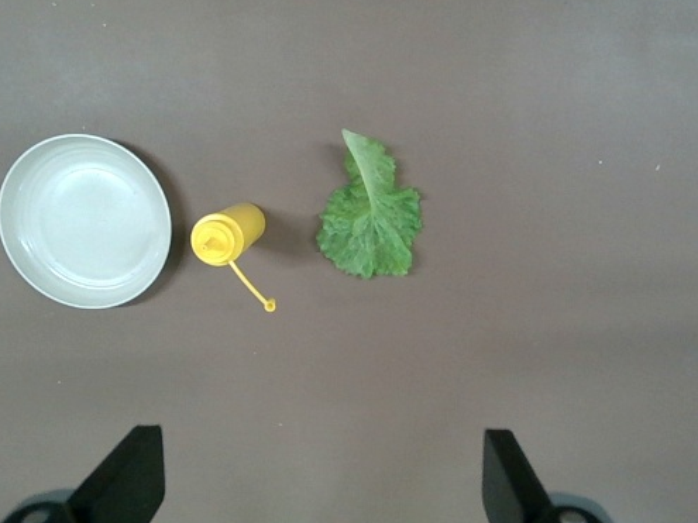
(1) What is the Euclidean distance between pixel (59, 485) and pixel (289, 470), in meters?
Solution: around 0.300m
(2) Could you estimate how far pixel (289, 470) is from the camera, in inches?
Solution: around 27.5in
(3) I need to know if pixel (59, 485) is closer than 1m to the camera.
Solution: yep
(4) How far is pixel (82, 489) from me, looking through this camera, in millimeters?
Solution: around 120mm
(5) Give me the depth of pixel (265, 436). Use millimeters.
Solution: around 689mm
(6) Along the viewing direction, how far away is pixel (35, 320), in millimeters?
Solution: around 673mm
